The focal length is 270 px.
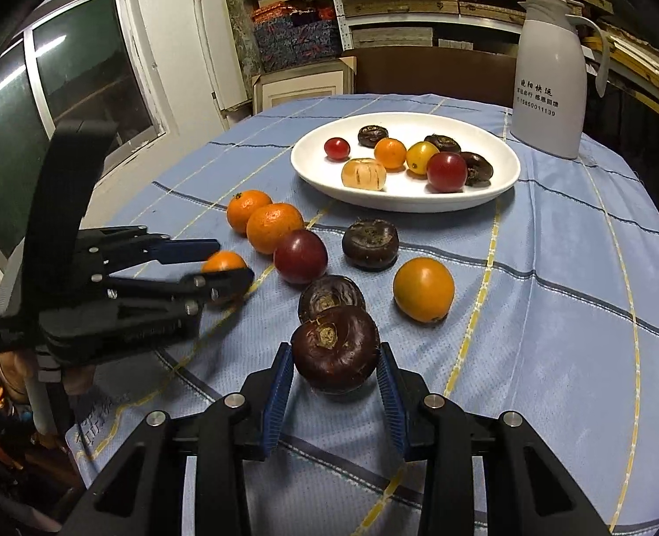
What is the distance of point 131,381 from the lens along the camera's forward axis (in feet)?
0.500

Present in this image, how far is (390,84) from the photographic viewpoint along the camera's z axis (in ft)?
3.338

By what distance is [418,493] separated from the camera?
8.8 centimetres

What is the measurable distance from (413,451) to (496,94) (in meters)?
1.275

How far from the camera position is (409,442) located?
0.195 ft

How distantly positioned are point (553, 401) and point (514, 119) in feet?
1.513

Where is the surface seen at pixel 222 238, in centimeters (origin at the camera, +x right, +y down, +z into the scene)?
(-10.8, -3.1, 25.8)

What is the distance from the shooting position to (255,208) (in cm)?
23.2

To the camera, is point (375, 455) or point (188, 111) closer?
point (375, 455)

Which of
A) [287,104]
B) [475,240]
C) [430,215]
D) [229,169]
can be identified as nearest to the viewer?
[475,240]

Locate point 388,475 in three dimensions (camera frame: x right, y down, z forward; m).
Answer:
(0.028, 0.097, 0.098)

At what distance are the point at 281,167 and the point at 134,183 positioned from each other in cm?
115.4

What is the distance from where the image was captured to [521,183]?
0.802ft

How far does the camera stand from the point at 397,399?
7.7cm

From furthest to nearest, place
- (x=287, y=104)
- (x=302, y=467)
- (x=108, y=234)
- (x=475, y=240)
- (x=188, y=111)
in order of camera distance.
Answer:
(x=188, y=111), (x=287, y=104), (x=475, y=240), (x=108, y=234), (x=302, y=467)

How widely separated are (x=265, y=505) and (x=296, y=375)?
0.078m

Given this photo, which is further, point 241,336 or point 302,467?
point 241,336

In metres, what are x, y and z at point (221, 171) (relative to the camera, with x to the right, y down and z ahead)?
(-0.174, -0.158, 0.395)

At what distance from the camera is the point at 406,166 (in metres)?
0.278

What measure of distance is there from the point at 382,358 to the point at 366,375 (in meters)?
0.011

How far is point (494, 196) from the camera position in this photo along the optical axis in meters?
0.189

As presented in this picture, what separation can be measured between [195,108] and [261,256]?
141.3 cm

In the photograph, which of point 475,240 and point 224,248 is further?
point 224,248
